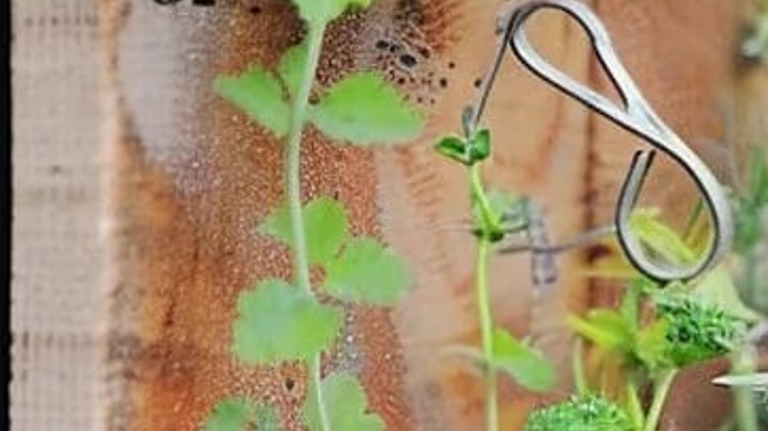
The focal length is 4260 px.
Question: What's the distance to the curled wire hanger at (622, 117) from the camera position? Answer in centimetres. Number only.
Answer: 77.0

